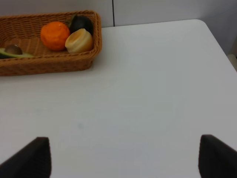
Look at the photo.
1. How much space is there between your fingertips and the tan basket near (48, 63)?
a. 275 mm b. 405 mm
b
